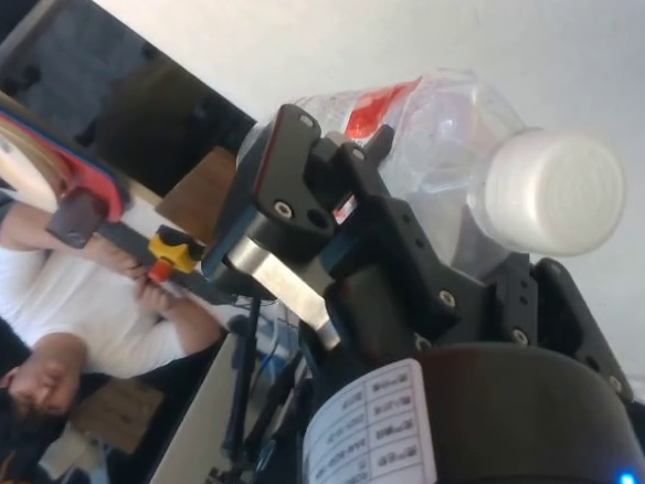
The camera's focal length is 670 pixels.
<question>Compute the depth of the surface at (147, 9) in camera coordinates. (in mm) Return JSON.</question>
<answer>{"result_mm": 621}</answer>
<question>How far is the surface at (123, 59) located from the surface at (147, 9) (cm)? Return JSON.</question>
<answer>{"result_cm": 176.6}</answer>
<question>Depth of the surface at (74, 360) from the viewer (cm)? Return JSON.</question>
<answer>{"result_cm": 178.8}</answer>
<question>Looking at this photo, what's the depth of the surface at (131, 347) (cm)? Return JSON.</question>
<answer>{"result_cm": 188.9}</answer>
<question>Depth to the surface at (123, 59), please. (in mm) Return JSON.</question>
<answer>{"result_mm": 2267}</answer>
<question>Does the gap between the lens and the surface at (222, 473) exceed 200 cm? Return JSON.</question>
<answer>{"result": false}</answer>
